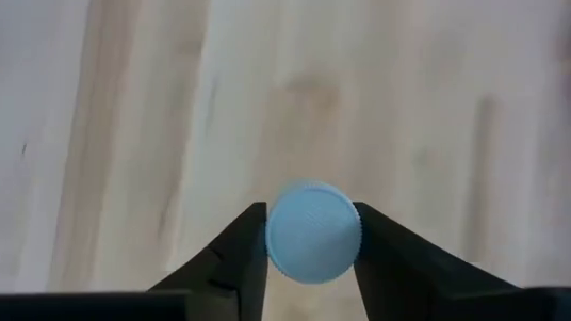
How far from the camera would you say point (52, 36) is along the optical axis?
0.705 feet

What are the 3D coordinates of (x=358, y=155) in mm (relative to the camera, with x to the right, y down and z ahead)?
(45, -3, 215)

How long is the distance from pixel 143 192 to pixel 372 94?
152 millimetres

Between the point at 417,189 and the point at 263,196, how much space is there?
3.69 inches

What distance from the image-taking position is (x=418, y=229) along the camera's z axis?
212mm

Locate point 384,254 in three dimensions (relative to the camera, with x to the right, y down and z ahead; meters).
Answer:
(0.022, 0.021, 0.078)

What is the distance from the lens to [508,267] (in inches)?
8.32

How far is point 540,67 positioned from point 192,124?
8.80 inches

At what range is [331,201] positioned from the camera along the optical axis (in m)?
0.09

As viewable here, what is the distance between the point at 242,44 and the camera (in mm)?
219

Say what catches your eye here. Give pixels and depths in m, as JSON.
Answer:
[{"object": "pale blue-green cap", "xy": [312, 231], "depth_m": 0.091}]

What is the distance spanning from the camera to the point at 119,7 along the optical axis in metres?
0.22

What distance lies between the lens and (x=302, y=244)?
91 millimetres

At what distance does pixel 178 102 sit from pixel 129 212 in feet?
0.24

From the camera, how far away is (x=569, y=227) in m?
0.21
